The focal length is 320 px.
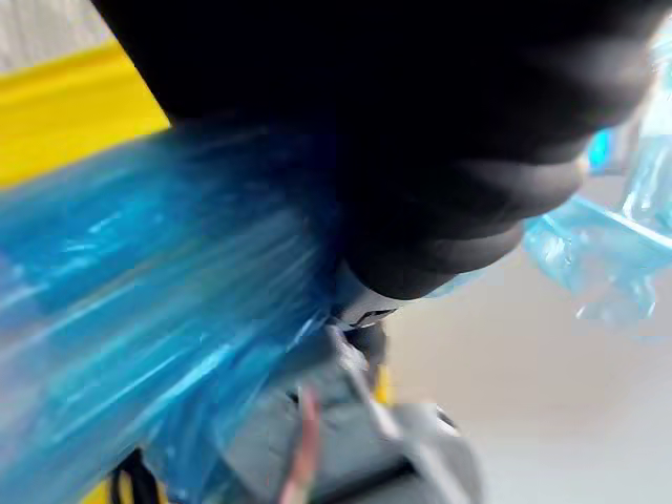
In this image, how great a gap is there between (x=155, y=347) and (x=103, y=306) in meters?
0.01

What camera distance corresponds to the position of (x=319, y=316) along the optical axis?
0.10 m

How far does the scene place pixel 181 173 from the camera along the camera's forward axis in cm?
7.2

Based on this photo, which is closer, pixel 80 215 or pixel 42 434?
pixel 80 215

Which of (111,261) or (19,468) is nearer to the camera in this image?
(111,261)

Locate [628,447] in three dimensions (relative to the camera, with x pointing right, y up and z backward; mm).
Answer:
(238, -156, -261)

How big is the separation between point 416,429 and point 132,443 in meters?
0.10

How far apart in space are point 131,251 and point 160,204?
0.01 meters

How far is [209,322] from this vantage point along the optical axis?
7.9 centimetres

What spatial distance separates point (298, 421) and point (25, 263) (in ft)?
0.29

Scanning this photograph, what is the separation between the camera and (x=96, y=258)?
67 mm

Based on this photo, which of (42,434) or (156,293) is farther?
(42,434)

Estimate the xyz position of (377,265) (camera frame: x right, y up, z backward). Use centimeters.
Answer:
(0.8, -0.1, -7.7)

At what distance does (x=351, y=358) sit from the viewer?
0.400ft

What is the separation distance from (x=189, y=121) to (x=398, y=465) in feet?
0.39

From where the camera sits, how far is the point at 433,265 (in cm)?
7.1

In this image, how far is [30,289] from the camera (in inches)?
2.47

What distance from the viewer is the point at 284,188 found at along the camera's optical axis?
7.7 centimetres

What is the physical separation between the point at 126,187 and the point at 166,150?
0.039 ft

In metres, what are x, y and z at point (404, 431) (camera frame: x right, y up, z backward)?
(0.021, -0.058, -0.109)

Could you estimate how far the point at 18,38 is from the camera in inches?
24.74
